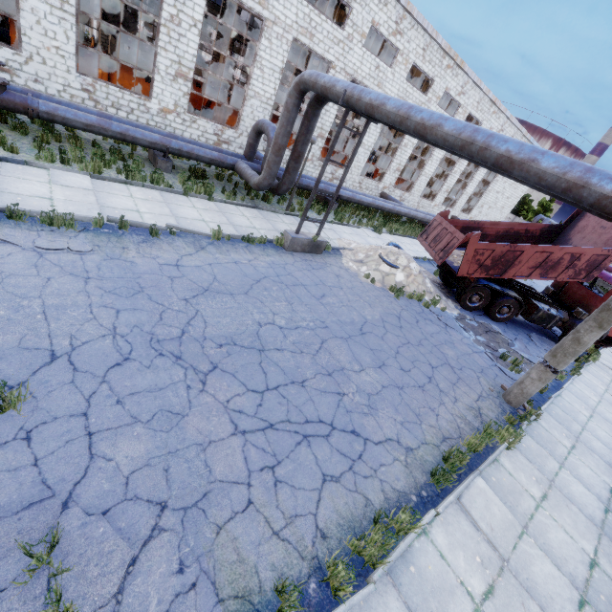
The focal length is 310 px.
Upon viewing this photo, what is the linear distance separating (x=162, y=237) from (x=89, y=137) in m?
8.05

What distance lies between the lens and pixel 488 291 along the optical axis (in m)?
13.1

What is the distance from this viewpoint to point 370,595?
371cm

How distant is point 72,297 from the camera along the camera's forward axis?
554 centimetres

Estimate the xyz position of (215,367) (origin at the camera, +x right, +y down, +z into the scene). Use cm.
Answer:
(-164, 112, 556)

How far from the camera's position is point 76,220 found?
7477 mm

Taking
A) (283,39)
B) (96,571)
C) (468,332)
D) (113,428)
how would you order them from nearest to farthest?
(96,571)
(113,428)
(468,332)
(283,39)

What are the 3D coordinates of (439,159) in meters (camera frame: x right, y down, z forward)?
(12.23, -13.46, 28.06)

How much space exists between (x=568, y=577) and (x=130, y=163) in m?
16.5

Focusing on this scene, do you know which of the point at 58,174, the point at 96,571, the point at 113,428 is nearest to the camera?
the point at 96,571

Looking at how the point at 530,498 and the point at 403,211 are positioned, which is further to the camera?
the point at 403,211

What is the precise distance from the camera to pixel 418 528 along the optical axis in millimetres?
4328

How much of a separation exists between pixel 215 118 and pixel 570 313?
22.0 metres

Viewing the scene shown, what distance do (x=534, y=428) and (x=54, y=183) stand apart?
14.6m

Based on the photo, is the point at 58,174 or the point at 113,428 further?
the point at 58,174

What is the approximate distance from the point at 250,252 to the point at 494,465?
8.38 m

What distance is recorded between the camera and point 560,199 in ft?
20.2

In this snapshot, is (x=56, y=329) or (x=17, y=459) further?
(x=56, y=329)

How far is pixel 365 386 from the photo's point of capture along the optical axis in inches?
267

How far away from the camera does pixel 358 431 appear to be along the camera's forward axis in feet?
18.6

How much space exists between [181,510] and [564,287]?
17675 millimetres

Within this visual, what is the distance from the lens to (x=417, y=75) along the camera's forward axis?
28.6 m

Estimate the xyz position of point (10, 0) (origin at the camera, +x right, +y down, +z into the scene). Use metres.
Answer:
(-32.37, -33.42, 33.47)
